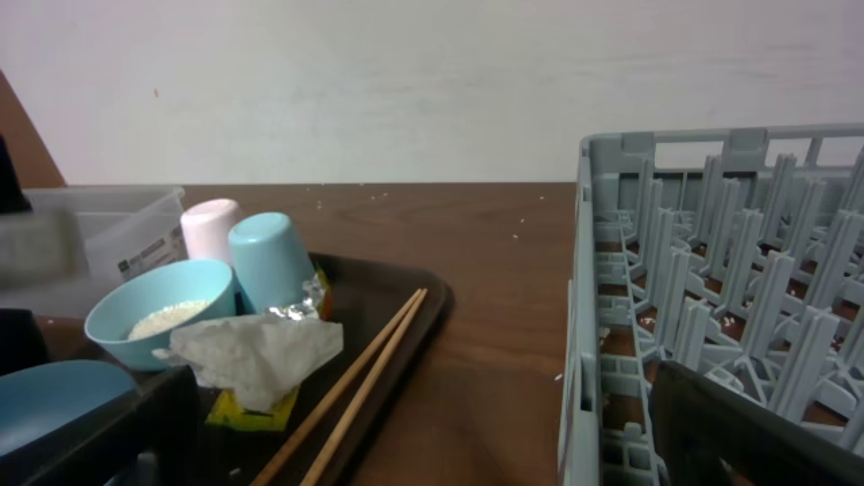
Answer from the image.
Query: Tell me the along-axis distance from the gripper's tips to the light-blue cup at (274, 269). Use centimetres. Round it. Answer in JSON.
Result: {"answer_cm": 26}
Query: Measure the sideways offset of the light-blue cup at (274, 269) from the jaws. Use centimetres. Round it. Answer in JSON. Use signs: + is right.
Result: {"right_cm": -14}
